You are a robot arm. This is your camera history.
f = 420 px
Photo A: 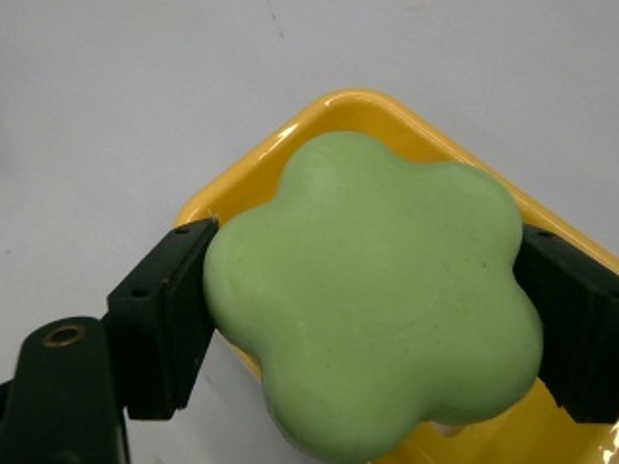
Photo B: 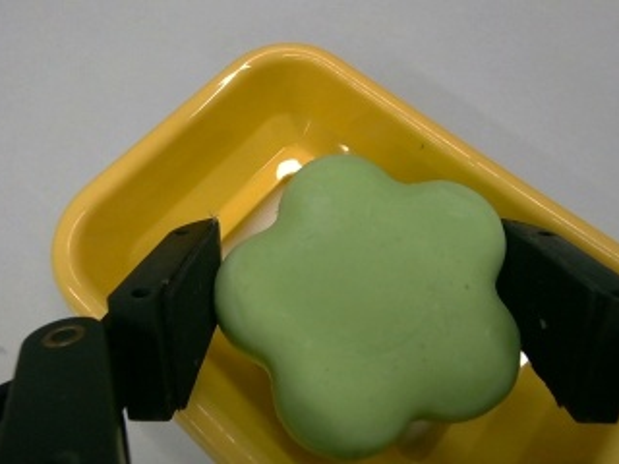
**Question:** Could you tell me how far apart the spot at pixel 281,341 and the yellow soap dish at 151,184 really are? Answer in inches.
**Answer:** 2.3 inches

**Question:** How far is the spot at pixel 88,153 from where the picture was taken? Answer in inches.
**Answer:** 5.9 inches

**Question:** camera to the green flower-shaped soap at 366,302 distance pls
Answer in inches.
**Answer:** 3.2 inches

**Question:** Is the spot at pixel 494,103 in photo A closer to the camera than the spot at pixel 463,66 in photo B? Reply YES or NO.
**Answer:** NO

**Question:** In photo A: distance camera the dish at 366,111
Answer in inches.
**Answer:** 5.8 inches

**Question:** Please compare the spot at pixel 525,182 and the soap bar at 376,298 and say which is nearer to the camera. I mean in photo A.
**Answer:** The soap bar at 376,298

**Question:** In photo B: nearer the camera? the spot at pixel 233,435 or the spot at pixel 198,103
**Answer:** The spot at pixel 233,435

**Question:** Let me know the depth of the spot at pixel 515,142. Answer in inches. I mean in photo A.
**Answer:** 6.9 inches

